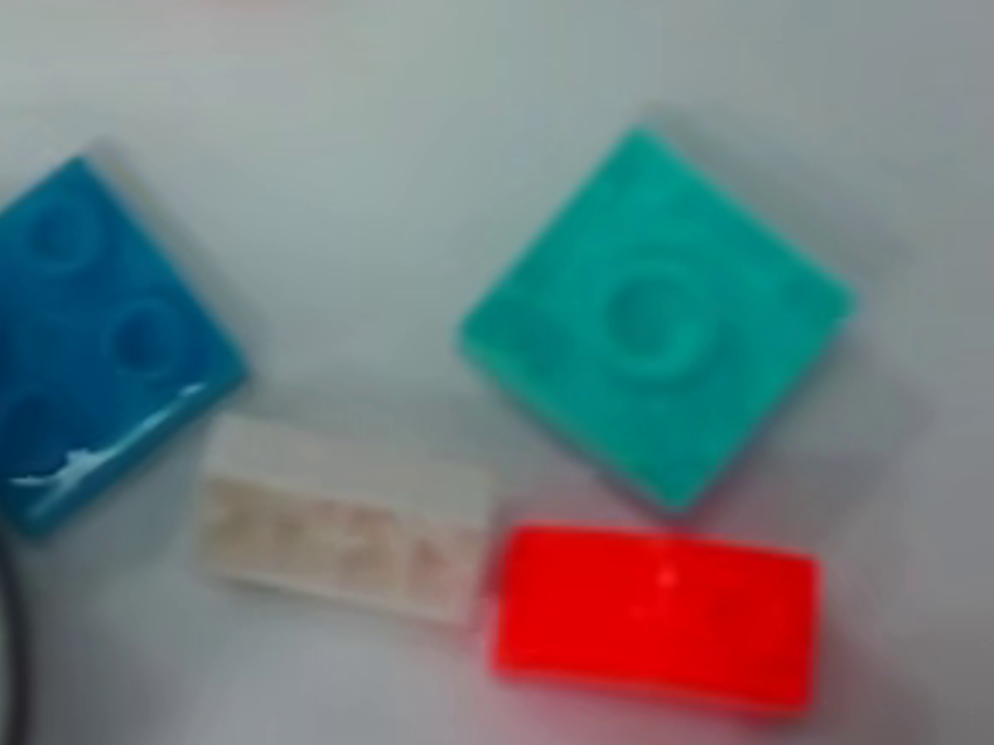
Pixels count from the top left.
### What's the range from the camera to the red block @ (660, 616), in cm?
21.8

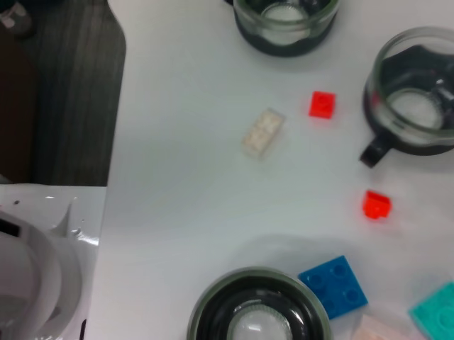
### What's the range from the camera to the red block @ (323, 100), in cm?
31.4

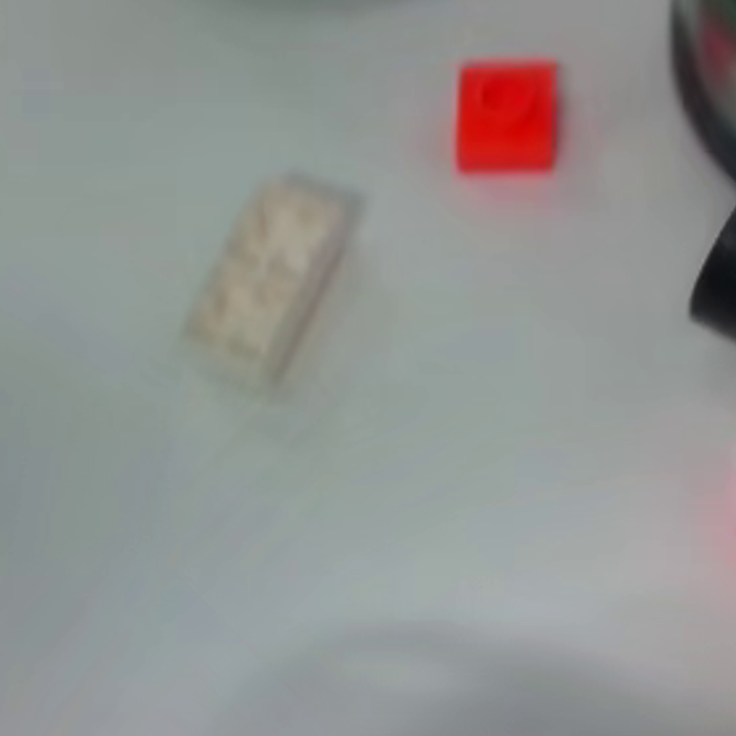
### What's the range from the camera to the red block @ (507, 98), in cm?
27.3

